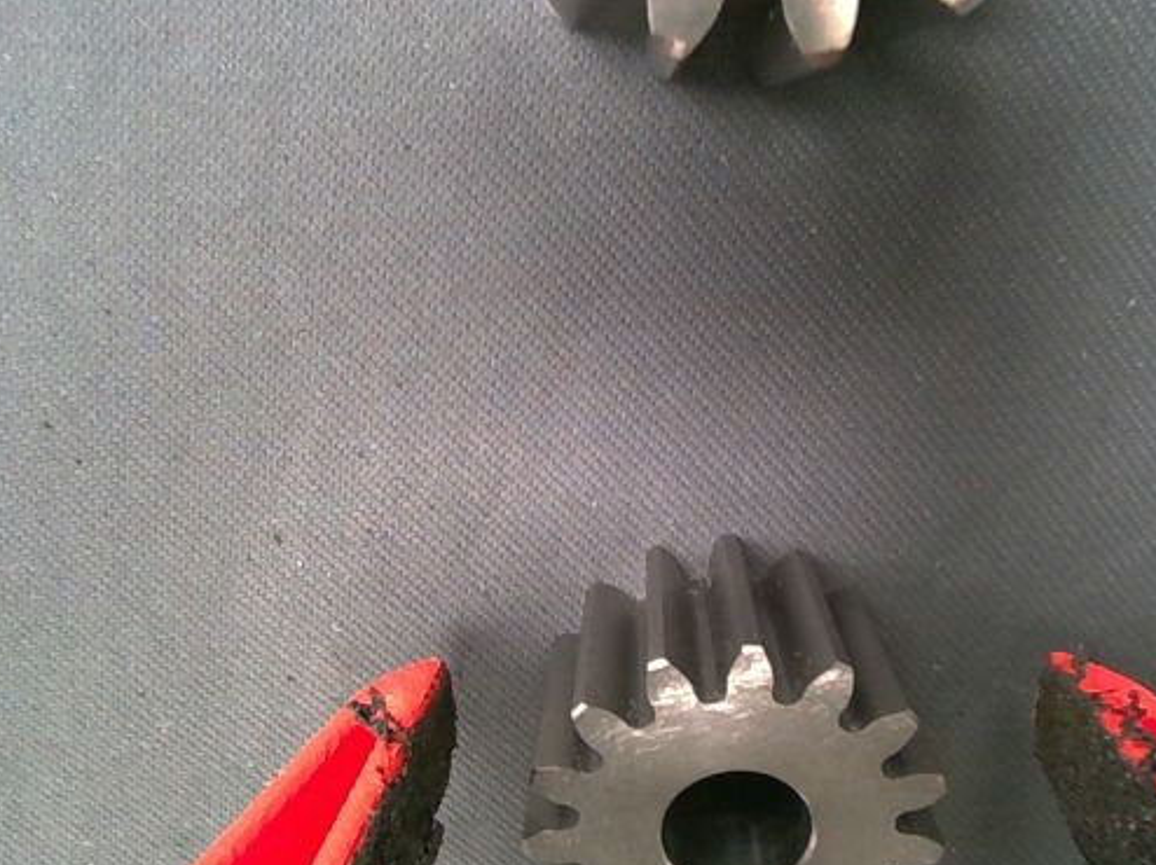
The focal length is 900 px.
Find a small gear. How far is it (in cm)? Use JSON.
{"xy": [726, 805], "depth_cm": 10.2}
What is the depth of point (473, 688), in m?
0.11
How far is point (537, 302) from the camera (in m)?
0.10
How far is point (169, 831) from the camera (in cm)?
11.9
